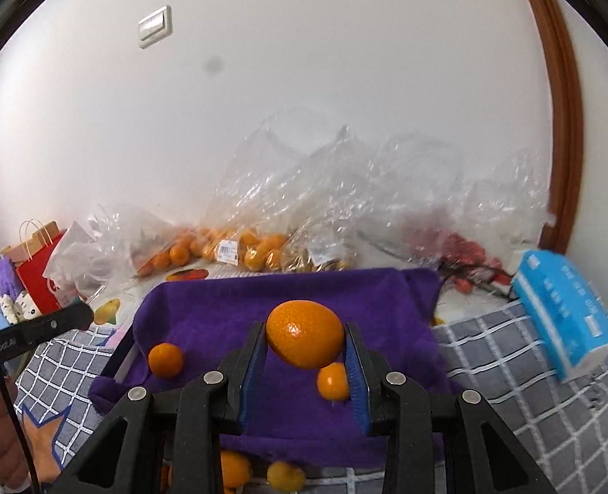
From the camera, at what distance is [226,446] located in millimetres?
137

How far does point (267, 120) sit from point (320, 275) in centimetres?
28.1

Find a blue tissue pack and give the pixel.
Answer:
[567, 310]

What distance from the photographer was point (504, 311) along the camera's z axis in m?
0.224

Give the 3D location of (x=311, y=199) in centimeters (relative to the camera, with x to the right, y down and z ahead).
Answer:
(1.1, -7.0, 37.6)

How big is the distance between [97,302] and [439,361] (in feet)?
1.763

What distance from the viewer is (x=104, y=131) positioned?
433 mm

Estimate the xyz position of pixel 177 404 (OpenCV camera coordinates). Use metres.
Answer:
(-0.040, 0.048, 0.062)

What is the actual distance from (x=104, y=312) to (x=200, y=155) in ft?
1.113

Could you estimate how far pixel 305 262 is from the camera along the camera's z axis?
0.355 m

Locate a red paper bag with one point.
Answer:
(39, 268)

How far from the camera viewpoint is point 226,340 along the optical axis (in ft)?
0.877

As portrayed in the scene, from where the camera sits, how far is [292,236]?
0.371 meters

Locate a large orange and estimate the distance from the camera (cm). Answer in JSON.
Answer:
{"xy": [305, 339], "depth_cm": 9.8}

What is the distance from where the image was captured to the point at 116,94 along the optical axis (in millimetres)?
388

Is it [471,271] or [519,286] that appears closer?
[519,286]

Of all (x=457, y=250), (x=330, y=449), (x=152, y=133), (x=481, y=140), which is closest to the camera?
(x=330, y=449)

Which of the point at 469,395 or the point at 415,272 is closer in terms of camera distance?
the point at 469,395

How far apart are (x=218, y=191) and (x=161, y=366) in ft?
0.935

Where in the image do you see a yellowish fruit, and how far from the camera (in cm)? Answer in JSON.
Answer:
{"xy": [285, 477], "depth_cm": 12.1}

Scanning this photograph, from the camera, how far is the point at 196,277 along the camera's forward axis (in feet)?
1.306
